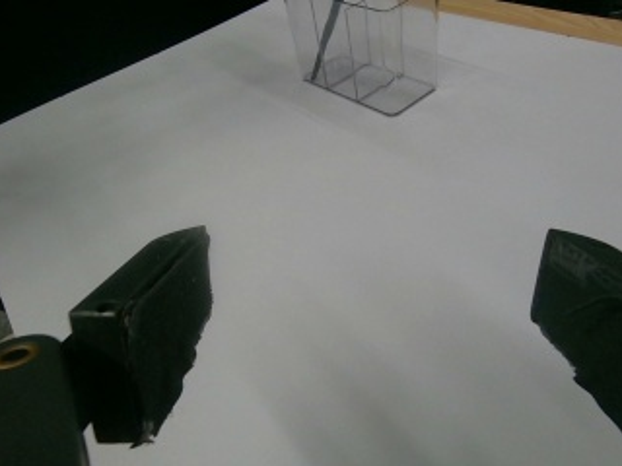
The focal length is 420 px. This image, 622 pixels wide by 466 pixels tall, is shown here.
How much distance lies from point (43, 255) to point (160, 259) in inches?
11.47

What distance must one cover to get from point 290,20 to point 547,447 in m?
0.372

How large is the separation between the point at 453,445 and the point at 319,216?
0.159m

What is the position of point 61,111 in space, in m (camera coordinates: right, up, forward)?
(-0.278, 0.135, 0.480)

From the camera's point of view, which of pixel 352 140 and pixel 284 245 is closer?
pixel 284 245

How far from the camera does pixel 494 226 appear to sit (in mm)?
251

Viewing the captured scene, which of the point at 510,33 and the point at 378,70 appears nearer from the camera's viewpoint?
the point at 378,70

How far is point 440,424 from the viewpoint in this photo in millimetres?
183

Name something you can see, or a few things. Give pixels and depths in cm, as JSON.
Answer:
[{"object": "organizer", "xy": [370, 53], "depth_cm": 32.0}]

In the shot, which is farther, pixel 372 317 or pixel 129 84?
pixel 129 84

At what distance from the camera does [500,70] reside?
0.365 meters

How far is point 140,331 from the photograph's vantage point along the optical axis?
68 millimetres

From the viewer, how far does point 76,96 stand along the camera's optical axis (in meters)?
0.504

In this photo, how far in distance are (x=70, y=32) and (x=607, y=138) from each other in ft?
3.690

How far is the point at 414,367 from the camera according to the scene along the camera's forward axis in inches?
7.99

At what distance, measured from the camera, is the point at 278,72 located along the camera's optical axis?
444mm

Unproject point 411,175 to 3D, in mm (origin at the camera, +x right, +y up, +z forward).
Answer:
(71, 41, 296)

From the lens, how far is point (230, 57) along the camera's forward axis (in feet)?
1.626
